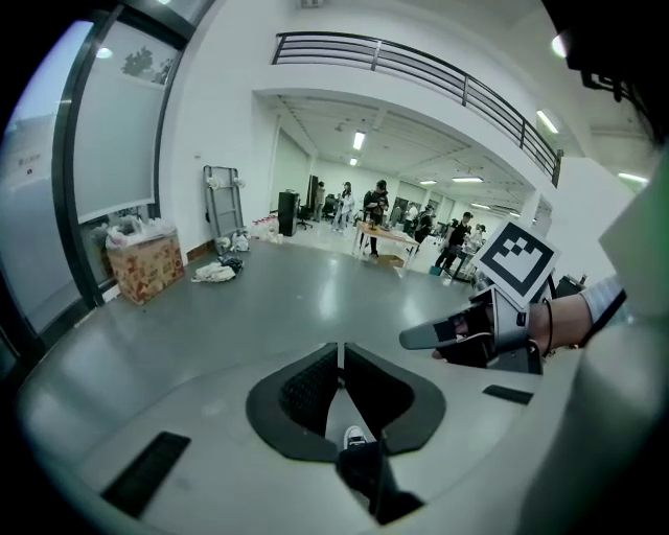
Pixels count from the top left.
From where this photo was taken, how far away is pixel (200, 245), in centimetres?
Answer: 155.3 centimetres
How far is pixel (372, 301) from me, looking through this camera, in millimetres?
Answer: 1574 millimetres
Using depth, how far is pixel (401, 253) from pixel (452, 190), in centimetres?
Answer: 344.7 centimetres
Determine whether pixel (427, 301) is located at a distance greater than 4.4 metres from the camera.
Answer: nope
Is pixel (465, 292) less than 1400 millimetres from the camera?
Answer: nope
